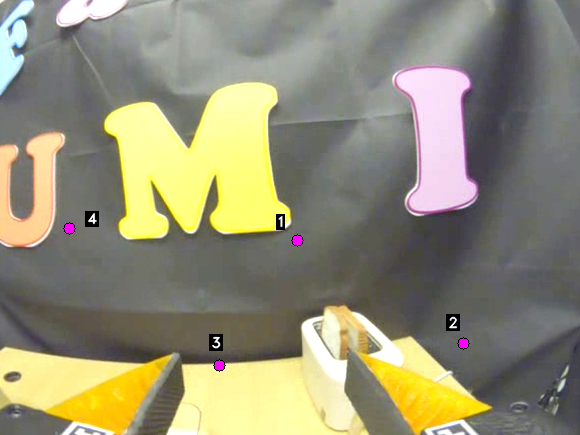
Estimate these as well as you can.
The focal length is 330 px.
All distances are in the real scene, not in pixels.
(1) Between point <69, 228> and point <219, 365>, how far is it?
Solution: 480 mm
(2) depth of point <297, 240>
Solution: 586 mm
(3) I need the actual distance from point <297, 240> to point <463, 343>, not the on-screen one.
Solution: 469 mm
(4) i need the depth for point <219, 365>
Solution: 667 mm
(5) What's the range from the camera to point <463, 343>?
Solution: 622 mm
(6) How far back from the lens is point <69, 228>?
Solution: 594 mm
